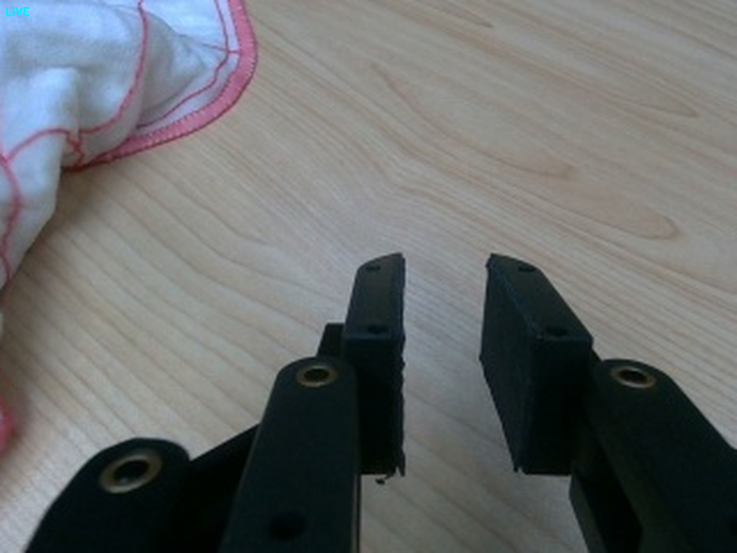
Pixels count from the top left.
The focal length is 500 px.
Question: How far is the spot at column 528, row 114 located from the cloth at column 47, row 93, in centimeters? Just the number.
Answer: 17.1

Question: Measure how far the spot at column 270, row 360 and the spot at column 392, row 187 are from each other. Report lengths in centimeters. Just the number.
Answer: 7.6

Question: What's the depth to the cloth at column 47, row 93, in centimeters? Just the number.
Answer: 16.2

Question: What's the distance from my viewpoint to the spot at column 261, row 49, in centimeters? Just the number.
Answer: 22.7

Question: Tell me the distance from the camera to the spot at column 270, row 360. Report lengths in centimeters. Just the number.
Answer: 15.0

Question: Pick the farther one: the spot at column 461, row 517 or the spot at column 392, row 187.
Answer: spot at column 392, row 187

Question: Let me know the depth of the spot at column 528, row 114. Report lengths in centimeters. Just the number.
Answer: 20.1

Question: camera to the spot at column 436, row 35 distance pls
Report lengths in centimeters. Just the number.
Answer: 22.9

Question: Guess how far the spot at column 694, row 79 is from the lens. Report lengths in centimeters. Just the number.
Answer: 21.1

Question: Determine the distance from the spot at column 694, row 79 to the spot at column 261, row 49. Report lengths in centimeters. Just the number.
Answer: 19.2

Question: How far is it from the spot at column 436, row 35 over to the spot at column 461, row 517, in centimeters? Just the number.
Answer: 20.1

